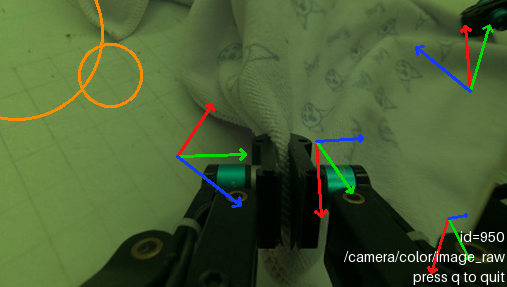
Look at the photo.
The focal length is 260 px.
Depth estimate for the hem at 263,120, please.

107 mm

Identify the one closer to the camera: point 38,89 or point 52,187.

point 52,187

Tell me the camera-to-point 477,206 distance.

154 mm

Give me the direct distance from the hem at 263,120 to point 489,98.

215 mm

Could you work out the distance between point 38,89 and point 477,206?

274 mm

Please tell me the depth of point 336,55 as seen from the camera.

192 mm

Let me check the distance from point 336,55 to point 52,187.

192 mm

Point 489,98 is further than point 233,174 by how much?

126 mm

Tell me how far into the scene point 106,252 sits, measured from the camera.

111 mm

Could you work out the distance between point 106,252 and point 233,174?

74 mm

